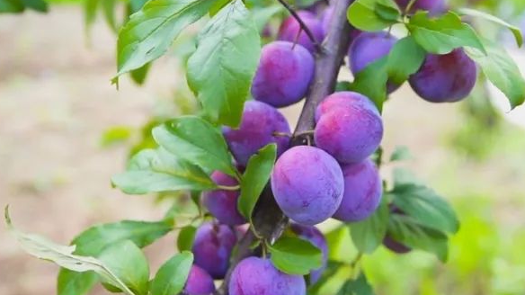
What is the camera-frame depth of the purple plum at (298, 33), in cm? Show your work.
Edge pixels: (282, 22), (324, 36)
Actual size across the view ≈ 3.4 cm
Size in pixels = √((324 − 282)² + (36 − 22)²) = 44 px
Focal length ≈ 650 px
Depth = focal length × actual size ÷ size in pixels = 650 × 3.4 ÷ 44 = 50.2 cm
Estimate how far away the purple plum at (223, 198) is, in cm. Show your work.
Edge pixels: (222, 172), (222, 224)
Actual size across the view ≈ 3.6 cm
Size in pixels = 224 − 172 = 52 px
Depth = focal length × actual size ÷ size in pixels = 650 × 3.6 ÷ 52 = 45.0 cm
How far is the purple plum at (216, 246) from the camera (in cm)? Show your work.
Edge pixels: (226, 224), (210, 275)
Actual size across the view ≈ 3.8 cm
Size in pixels = √((226 − 210)² + (275 − 224)²) = 53 px
Depth = focal length × actual size ÷ size in pixels = 650 × 3.8 ÷ 53 = 46.6 cm
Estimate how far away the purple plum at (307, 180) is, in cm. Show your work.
Edge pixels: (307, 145), (307, 225)
Actual size across the view ≈ 4.7 cm
Size in pixels = 225 − 145 = 80 px
Depth = focal length × actual size ÷ size in pixels = 650 × 4.7 ÷ 80 = 38.2 cm
